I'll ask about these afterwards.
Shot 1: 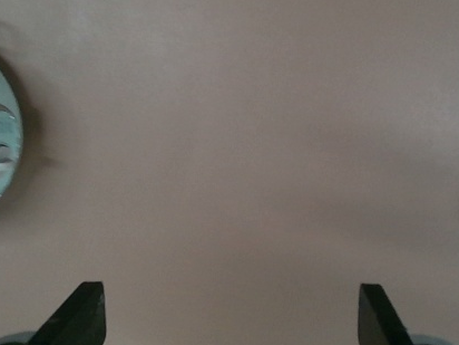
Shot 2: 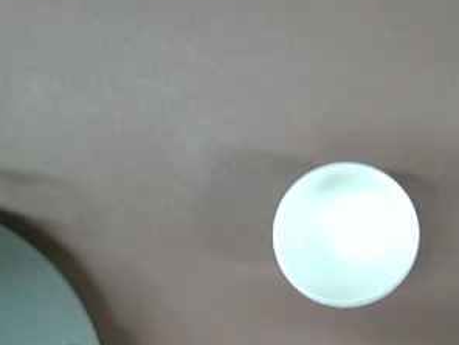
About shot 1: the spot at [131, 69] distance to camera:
21.8 inches
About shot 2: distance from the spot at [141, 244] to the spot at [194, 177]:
2.3 inches
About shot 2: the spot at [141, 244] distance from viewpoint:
16.5 inches
